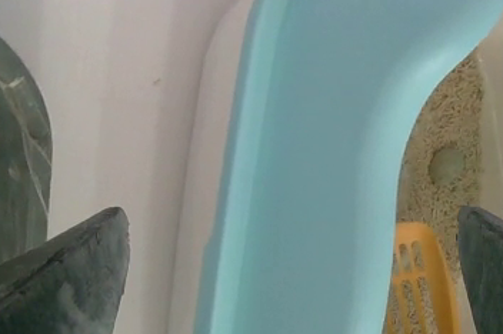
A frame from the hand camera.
1. Is the beige litter @ (446, 127)'s pixel x-coordinate greater than half the image width?
yes
2. Does hugging the right side of the frame give less or more clearance from the beige litter @ (446, 127) than hugging the left side?
less
